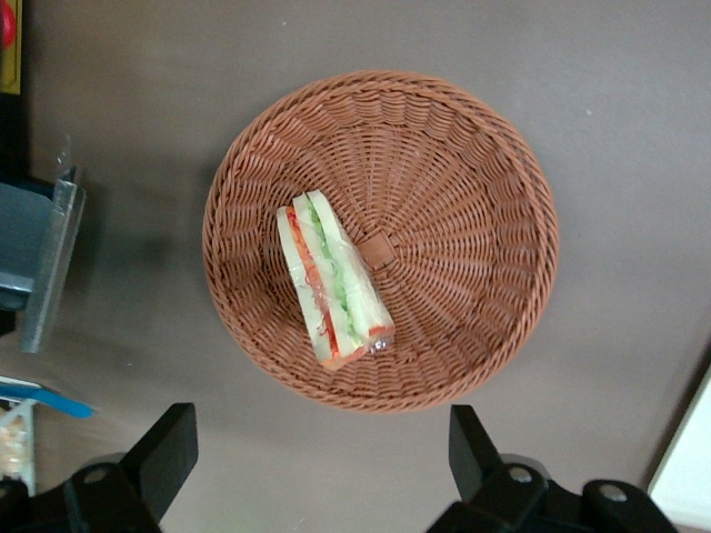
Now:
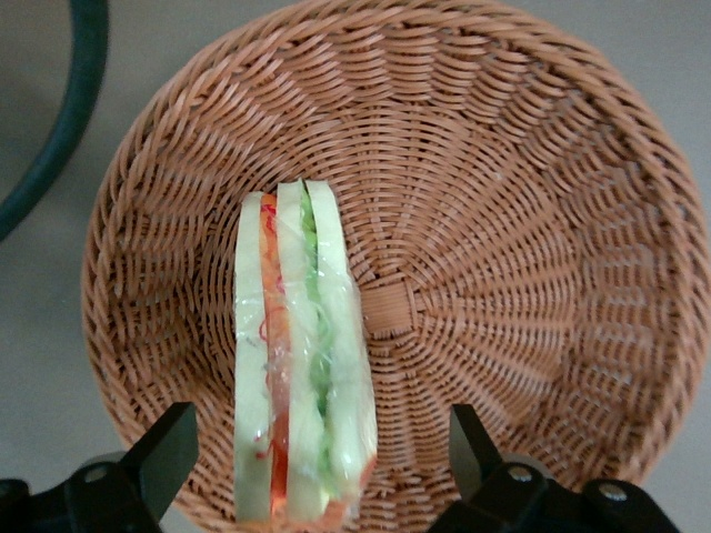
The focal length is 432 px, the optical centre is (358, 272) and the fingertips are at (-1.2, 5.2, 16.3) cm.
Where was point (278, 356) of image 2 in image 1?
[317, 289]
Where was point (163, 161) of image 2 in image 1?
[238, 180]
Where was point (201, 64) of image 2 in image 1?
[254, 128]
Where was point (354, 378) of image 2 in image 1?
[356, 289]
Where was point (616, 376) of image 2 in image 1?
[510, 292]
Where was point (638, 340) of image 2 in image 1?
[521, 272]
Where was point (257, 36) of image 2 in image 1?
[282, 108]
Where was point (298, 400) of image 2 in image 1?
[331, 306]
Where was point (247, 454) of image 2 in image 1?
[315, 334]
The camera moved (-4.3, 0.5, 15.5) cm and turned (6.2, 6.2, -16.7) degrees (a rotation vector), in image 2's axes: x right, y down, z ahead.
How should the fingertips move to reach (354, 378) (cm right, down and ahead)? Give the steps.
Match in image 1: (356, 289)
Lens distortion: small
Corrected for the turn = (356, 289) rotated by (-6.2, -6.2, 16.7) degrees = (298, 328)
Shift in x = 298 − 354 = -56 px
Pixels from centre = 298 − 358 = -60 px
Depth = (focal length × move right − pixels from centre × move ahead) / shift = (432 × (-4.3) − (-60) × 15.5) / (-56) = (-1857.6 − (-930)) / (-56) = -927.6 / (-56) = 16.6 cm
Right of the camera = (x − centre x) × depth / focal length = (354 − 358) × 16.6 / 432 = -0.2 cm
Down from the camera = (y − centre y) × depth / focal length = (378 − 272) × 16.6 / 432 = 4.1 cm
Offset = (right, down, depth) − fingertips = (-0.2, 4.1, 16.6) − (-1.2, 5.2, 16.3) = (1.0, -1.1, 0.3) cm
Would the fingertips close on that exact spot? maybe
